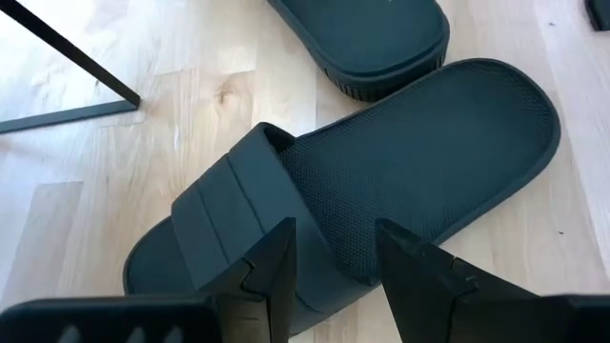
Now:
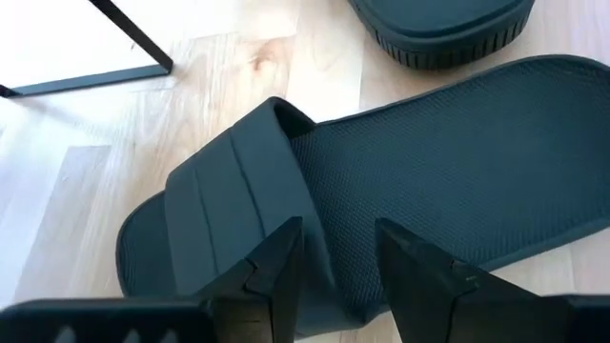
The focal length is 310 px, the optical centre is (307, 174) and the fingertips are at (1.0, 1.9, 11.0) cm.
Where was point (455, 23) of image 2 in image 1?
[388, 65]
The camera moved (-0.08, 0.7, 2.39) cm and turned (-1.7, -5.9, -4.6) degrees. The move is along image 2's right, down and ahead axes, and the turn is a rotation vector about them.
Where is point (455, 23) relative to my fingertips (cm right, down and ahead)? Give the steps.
In image 1: (388, 65)
Lens distortion: small
Corrected for the turn = (388, 65) rotated by (1.7, 5.9, 4.6) degrees = (434, 59)
Shift in y = 59 - 23 = 36 px
Pixels from centre = 59 - 174 = -115 px
Depth = (focal length * move down - pixels from centre * move ahead) / shift = (310 * 0.7 - (-115) * 2.39) / 36 = (217 - (-274.85)) / 36 = 491.85 / 36 = 13.7 cm
Right of the camera = (x - centre x) * depth / focal length = (455 - 307) * 13.7 / 310 = 6.5 cm
Down from the camera = (y - centre y) * depth / focal length = (23 - 174) * 13.7 / 310 = -6.7 cm
From the fingertips = (right, down, depth) - fingertips = (6.5, -6.7, 13.7) - (1.0, 1.9, 11.0) = (5.5, -8.6, 2.7) cm
Is that point where the fingertips would close? no
